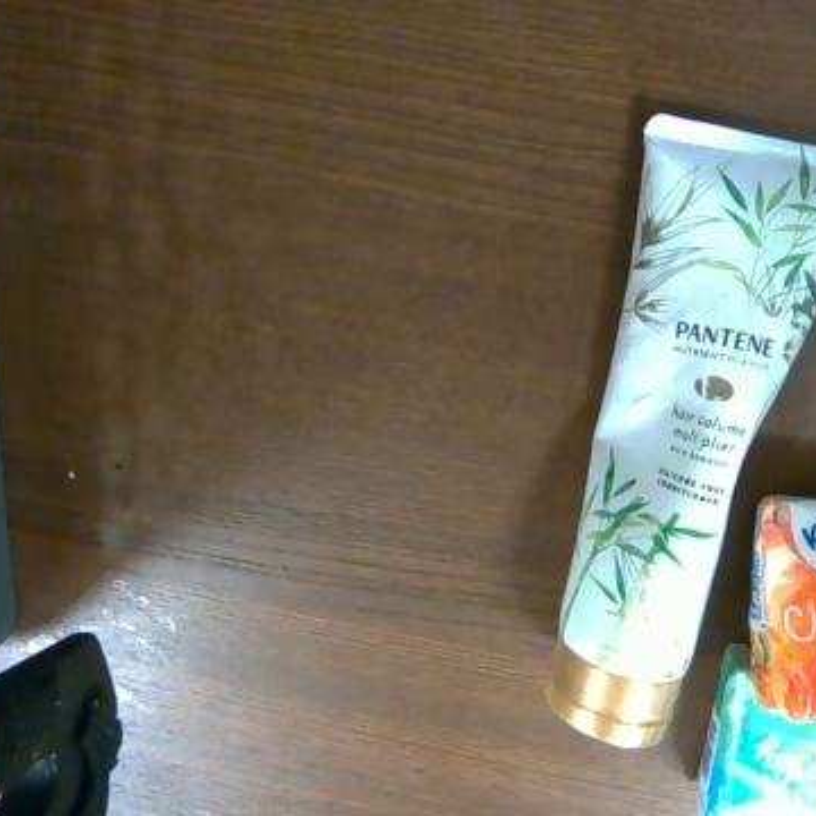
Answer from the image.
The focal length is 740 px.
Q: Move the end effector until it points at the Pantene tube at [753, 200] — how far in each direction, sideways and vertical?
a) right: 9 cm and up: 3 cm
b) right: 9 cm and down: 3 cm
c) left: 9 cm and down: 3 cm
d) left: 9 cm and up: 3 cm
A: a) right: 9 cm and up: 3 cm
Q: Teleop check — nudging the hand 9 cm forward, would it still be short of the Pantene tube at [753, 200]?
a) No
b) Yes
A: b) Yes
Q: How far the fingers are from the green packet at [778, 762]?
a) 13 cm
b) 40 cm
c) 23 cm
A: c) 23 cm
